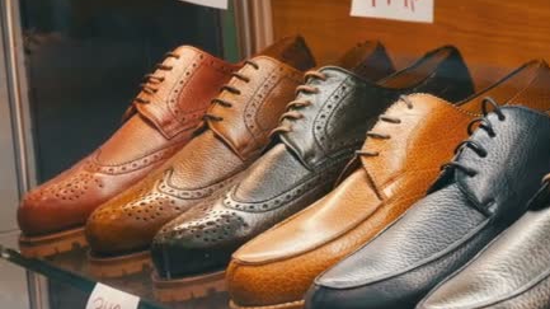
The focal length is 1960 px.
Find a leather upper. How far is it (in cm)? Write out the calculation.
Pixel: (301, 159)
Edges: (159, 271), (451, 47)
Apparent span = √((451 − 159)² + (271 − 47)²) = 368 px
Actual span ≈ 24.5 cm
Distance = focal length × actual span ÷ apparent span = 1960 × 24.5 ÷ 368 = 130.5 cm
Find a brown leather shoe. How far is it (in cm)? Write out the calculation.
Pixel: (363, 196)
Edges: (231, 305), (541, 64)
Apparent span = √((541 − 231)² + (305 − 64)²) = 393 px
Actual span ≈ 24.9 cm
Distance = focal length × actual span ÷ apparent span = 1960 × 24.9 ÷ 393 = 124.2 cm
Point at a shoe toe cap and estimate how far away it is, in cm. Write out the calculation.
Pixel: (196, 244)
Edges: (153, 258), (244, 226)
Apparent span = √((244 − 153)² + (258 − 226)²) = 96 px
Actual span ≈ 6.3 cm
Distance = focal length × actual span ÷ apparent span = 1960 × 6.3 ÷ 96 = 128.6 cm
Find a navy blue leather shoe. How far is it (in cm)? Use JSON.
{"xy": [452, 219], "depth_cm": 117.7}
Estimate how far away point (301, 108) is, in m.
1.317
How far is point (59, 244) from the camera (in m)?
1.403
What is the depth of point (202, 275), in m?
1.288
